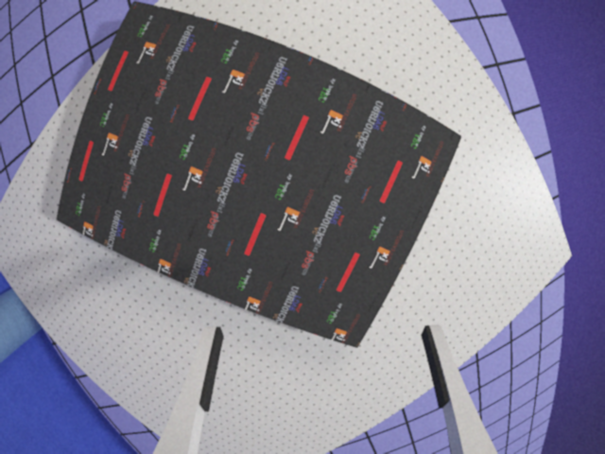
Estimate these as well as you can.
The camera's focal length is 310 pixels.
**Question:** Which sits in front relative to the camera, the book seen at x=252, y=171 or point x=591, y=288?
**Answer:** The book seen at x=252, y=171

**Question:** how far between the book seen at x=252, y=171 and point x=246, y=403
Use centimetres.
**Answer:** 20.3 cm

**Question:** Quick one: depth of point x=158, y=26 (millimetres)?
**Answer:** 152 mm

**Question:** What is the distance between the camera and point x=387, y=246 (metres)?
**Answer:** 0.189 m

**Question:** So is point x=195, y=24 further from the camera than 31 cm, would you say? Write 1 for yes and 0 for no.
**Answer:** 0

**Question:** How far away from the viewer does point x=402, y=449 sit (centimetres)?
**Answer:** 27.7 cm

